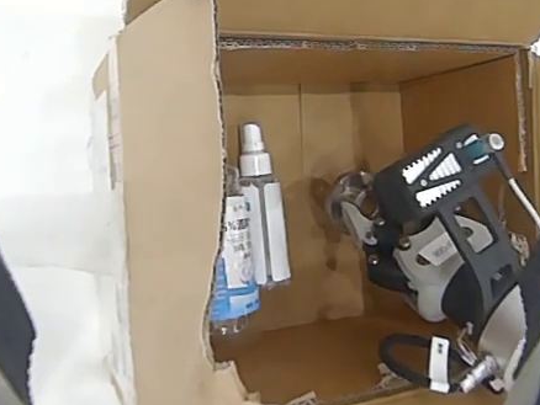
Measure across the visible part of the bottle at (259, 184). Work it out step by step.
Physical span ~ 13.8 cm
Opposite edges: (248, 124), (278, 286)
Span in pixels = sqrt((278 - 248)**2 + (286 - 124)**2) = 165 px
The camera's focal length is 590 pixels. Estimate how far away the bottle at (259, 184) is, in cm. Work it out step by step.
Depth = focal length * physical span / span in pixels = 590 * 13.8 / 165 = 49.3 cm
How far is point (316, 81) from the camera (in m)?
0.519
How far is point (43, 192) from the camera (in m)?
0.461
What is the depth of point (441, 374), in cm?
37.3
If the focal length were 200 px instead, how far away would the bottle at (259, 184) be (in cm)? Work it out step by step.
Depth = focal length * physical span / span in pixels = 200 * 13.8 / 165 = 16.7 cm
